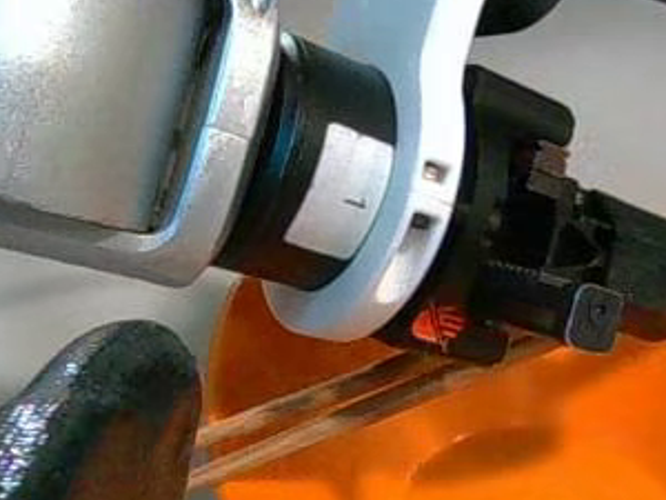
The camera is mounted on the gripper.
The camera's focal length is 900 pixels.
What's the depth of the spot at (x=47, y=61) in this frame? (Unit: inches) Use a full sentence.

Measured from the camera, the spot at (x=47, y=61) is 5.4 in away.

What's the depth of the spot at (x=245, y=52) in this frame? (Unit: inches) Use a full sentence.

Measured from the camera, the spot at (x=245, y=52) is 5.8 in away.

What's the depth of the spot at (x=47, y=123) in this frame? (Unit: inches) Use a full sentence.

Measured from the camera, the spot at (x=47, y=123) is 5.4 in away.

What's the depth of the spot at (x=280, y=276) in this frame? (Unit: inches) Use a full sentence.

Measured from the camera, the spot at (x=280, y=276) is 6.7 in away.

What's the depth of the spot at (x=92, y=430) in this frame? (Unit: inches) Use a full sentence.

Measured from the camera, the spot at (x=92, y=430) is 2.9 in away.

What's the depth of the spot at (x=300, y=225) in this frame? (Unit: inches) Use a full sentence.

Measured from the camera, the spot at (x=300, y=225) is 6.2 in away.

